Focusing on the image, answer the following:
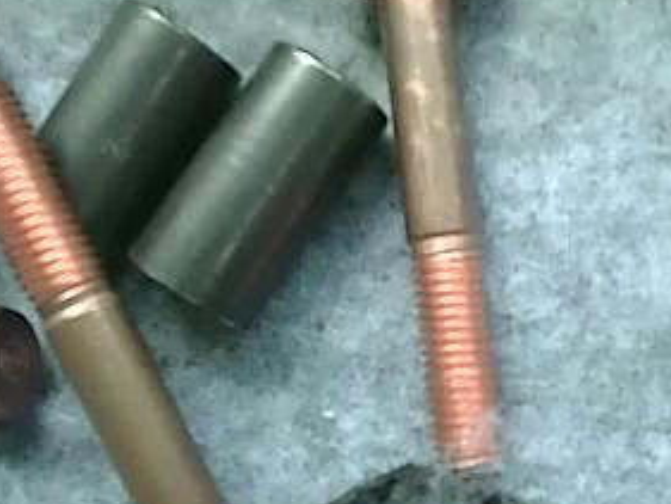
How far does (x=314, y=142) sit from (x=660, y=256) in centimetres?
4.7

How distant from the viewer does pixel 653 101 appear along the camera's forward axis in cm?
14.1

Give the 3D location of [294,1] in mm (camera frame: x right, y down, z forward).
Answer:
(-5, -36, 158)

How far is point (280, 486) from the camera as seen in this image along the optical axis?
0.477ft

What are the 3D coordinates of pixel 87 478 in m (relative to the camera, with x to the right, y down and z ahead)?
(-0.033, 0.031, 0.153)

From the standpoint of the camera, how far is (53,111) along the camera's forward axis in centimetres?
15.3

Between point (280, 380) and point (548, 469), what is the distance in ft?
0.125

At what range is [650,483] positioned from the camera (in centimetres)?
13.2

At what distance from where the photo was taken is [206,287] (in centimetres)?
14.0

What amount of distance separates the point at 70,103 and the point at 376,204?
0.041 metres

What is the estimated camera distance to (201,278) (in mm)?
140

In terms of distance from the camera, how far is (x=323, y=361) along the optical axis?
0.147 meters

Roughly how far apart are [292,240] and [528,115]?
36 mm

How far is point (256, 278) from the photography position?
142 mm

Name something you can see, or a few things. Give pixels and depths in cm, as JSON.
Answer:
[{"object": "sleeve", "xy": [263, 180], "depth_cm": 14.0}]
